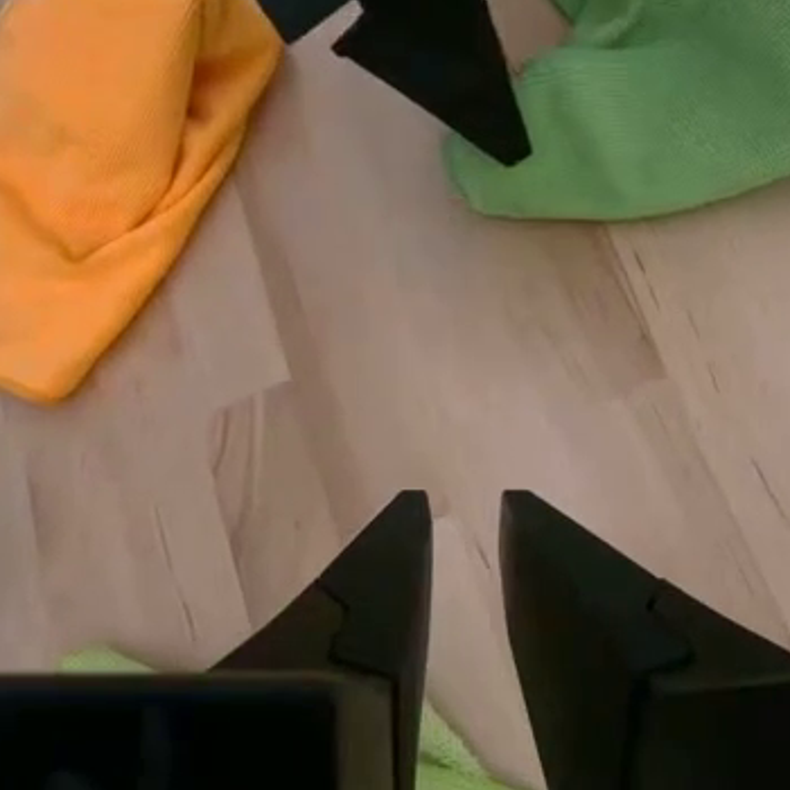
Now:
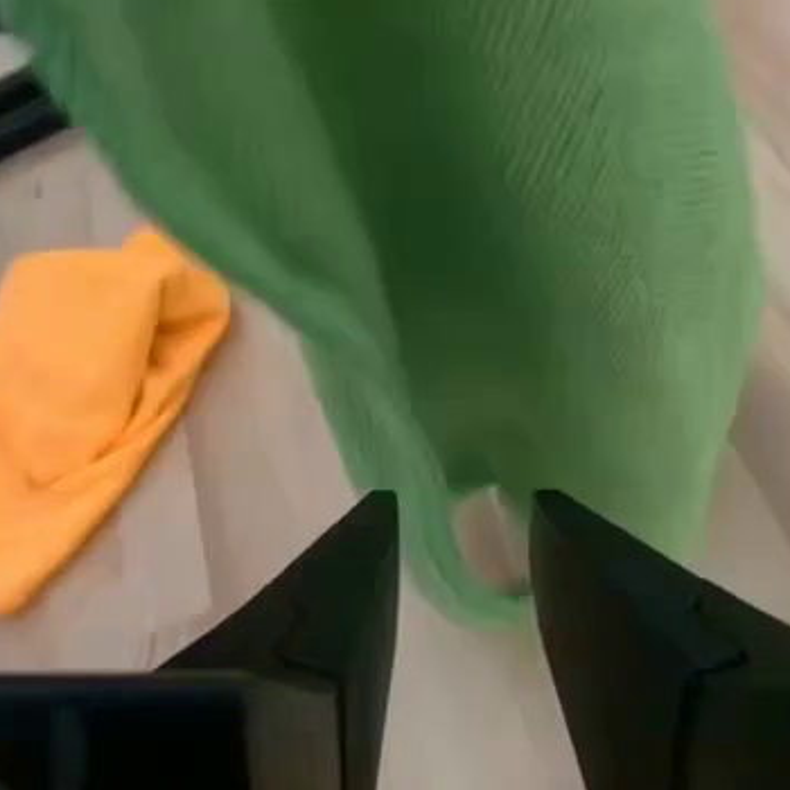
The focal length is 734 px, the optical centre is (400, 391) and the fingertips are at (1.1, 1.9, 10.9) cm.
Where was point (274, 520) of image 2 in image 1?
[354, 274]
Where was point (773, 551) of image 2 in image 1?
out of view
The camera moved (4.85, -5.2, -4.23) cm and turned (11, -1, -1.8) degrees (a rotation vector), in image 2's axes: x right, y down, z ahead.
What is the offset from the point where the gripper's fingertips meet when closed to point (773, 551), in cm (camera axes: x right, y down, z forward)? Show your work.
Match in image 1: out of view, so can't triangulate
Estimated depth ≈ 29.3 cm
Right of the camera ≈ 15.0 cm
Down from the camera ≈ 6.5 cm
Offset = (right, down, depth) - fingertips = (15.0, 6.5, 29.3) - (1.1, 1.9, 10.9) = (13.9, 4.6, 18.4) cm
If I closed now, would that point be between the fingertips? no
